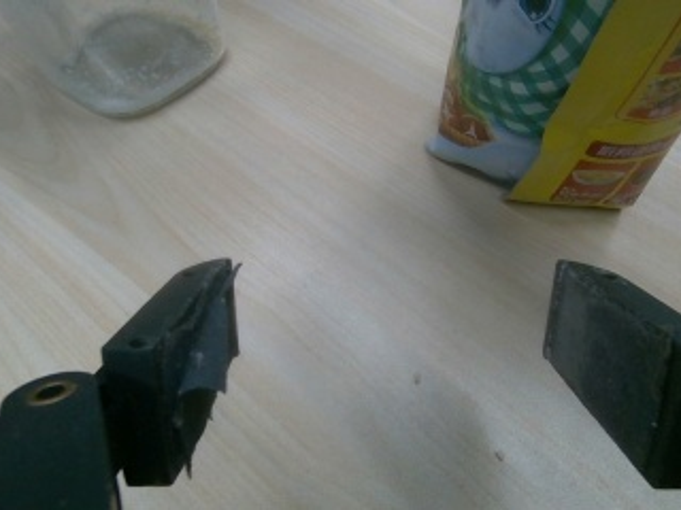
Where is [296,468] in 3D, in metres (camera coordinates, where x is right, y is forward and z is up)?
(-0.012, 0.125, -0.058)

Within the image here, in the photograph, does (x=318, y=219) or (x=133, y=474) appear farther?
(x=318, y=219)

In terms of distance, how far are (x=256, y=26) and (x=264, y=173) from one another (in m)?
0.100

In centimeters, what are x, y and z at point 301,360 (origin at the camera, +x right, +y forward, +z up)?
(-1.2, 14.1, -3.2)

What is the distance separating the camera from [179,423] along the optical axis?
71 mm

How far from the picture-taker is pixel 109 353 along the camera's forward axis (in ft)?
0.214

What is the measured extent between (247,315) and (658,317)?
112mm

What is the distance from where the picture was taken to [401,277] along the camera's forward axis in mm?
156

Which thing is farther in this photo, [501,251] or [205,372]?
[501,251]

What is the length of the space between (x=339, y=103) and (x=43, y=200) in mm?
124

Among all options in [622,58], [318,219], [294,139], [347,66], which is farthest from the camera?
[347,66]

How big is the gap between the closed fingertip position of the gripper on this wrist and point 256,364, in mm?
54

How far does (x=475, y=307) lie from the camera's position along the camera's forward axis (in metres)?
0.149

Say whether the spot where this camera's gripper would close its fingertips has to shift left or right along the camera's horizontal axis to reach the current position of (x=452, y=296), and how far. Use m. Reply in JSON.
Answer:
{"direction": "right", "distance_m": 0.026}

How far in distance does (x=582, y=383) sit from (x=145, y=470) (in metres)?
0.078

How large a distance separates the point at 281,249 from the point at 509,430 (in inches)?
3.61

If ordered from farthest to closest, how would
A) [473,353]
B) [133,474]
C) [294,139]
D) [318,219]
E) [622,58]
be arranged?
1. [294,139]
2. [318,219]
3. [473,353]
4. [622,58]
5. [133,474]

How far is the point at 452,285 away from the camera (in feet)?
0.503

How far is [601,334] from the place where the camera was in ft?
0.266

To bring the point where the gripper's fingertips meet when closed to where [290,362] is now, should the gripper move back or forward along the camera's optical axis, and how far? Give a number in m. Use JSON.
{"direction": "forward", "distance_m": 0.029}

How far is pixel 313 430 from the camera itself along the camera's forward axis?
5.14 inches

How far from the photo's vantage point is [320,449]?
0.128m

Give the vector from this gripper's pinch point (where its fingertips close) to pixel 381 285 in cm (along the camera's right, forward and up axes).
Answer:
(0.3, 4.2, -0.4)

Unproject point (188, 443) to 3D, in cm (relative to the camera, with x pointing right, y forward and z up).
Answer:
(-2.4, 7.4, -3.0)

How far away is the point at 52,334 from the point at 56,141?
9.0 cm

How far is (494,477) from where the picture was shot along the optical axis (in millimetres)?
123

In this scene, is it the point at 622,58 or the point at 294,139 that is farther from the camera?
the point at 294,139
